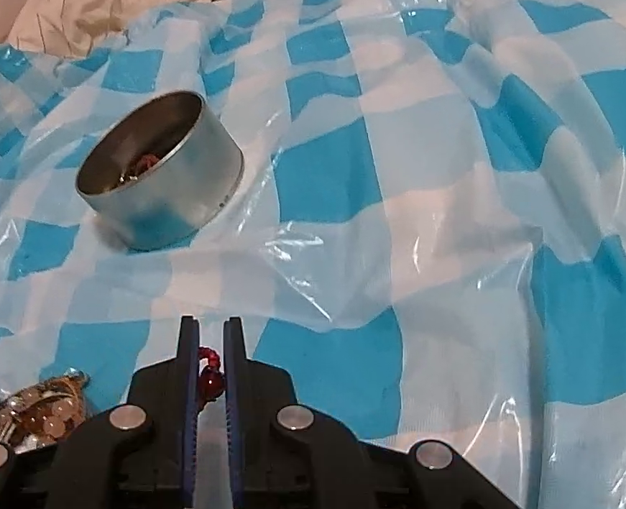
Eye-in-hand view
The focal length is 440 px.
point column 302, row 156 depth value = 9.1 inches
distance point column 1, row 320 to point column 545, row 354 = 11.7 inches
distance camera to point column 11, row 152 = 13.0 inches
